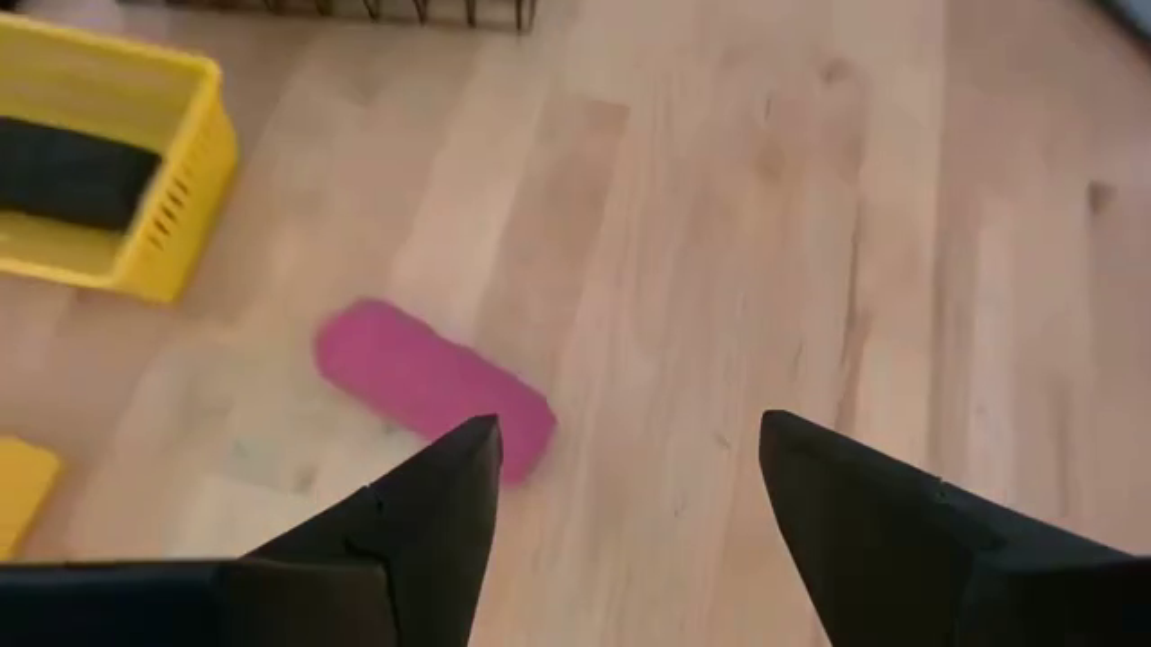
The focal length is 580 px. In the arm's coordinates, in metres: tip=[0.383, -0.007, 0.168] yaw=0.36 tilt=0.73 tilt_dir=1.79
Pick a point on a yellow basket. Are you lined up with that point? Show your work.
Yellow basket: at (101, 87)
Going straight down, the gripper lands at: (559, 505)
Offset right in the image ≈ -0.220 m
Offset up in the image ≈ 0.183 m
Image right, in the arm's axes = (cos(yaw), sin(yaw)) = (cos(0.36), sin(0.36)) = (0.936, 0.352)
Image up, in the arm's axes = (-sin(yaw), cos(yaw)) = (-0.352, 0.936)
Move = offset right × image right + offset up × image up = -0.220 × (0.936, 0.352) + 0.183 × (-0.352, 0.936) = (-0.270, 0.094) m
Target = tip + move = (0.383, -0.007) + (-0.270, 0.094) = (0.113, 0.087) m
Distance to move = √((-0.270)² + 0.094²) = 0.286 m
Lined up (within 0.02 m)? 0.286 ≥ 0.02, so no
